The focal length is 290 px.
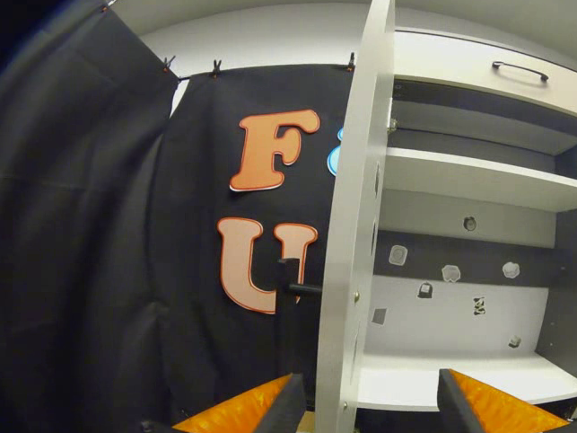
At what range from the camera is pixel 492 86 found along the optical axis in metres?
0.390

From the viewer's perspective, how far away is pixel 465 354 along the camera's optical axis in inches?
21.53

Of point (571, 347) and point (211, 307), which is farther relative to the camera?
point (211, 307)

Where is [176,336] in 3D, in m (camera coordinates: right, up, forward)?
(-0.436, -0.459, 0.906)

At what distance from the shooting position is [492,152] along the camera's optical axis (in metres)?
0.619

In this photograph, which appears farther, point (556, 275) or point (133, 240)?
point (133, 240)

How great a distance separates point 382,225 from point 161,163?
87.9 cm

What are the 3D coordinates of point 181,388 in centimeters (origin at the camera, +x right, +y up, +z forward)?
(-46.4, -69.2, 85.7)

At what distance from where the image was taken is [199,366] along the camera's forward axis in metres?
0.923

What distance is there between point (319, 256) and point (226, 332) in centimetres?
46.3

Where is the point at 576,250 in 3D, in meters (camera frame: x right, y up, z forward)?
(0.682, -0.072, 0.427)

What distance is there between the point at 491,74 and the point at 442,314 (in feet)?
2.120

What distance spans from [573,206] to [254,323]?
1.036 m

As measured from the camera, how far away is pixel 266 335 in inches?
35.10

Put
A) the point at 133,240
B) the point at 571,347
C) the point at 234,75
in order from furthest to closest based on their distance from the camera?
1. the point at 234,75
2. the point at 133,240
3. the point at 571,347

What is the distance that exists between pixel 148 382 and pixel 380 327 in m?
0.821

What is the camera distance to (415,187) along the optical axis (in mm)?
613

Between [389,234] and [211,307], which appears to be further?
[211,307]

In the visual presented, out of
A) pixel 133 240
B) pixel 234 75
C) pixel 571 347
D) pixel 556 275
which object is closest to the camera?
pixel 571 347

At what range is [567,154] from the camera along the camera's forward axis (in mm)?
480

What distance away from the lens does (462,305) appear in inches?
22.97

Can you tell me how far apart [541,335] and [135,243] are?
1.314 meters

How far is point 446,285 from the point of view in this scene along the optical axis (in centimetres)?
60.2
